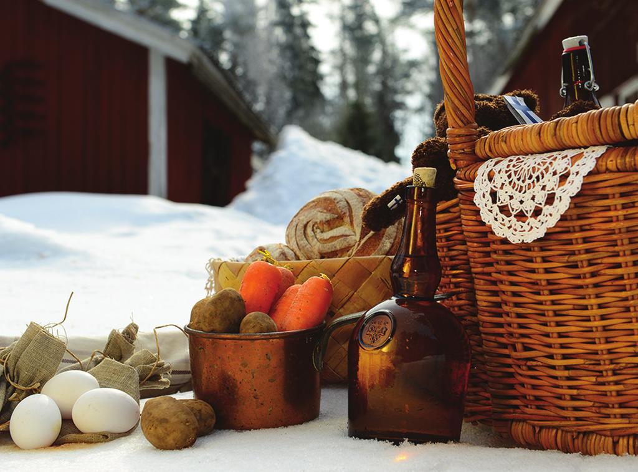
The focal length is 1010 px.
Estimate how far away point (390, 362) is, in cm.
84.0
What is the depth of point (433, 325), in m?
0.841
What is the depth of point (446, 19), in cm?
85.9
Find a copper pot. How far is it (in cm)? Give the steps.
Position in the image: (262, 373)
Endpoints: (193, 385), (446, 297)
Apparent size = √((446 - 193)² + (385 - 297)²) = 268 px
Actual size ≈ 24.2 cm
Depth = focal length × actual size / apparent size = 1010 × 24.2 / 268 = 91.2 cm
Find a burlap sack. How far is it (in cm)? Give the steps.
Position in the image: (118, 378)
Endpoints: (65, 443), (137, 327)
Apparent size = √((137 - 65)² + (443 - 327)²) = 137 px
Actual size ≈ 13.6 cm
Depth = focal length × actual size / apparent size = 1010 × 13.6 / 137 = 100.3 cm
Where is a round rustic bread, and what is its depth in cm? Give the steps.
Position in the image: (338, 228)
Endpoints: (288, 226), (399, 231)
Apparent size = √((399 - 288)² + (231 - 226)²) = 111 px
Actual size ≈ 12.5 cm
Depth = focal length × actual size / apparent size = 1010 × 12.5 / 111 = 113.7 cm
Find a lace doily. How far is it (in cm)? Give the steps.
Position in the image: (530, 190)
Endpoints: (480, 216), (607, 147)
Apparent size = √((607 - 480)² + (216 - 147)²) = 145 px
Actual size ≈ 11.5 cm
Depth = focal length × actual size / apparent size = 1010 × 11.5 / 145 = 80.1 cm
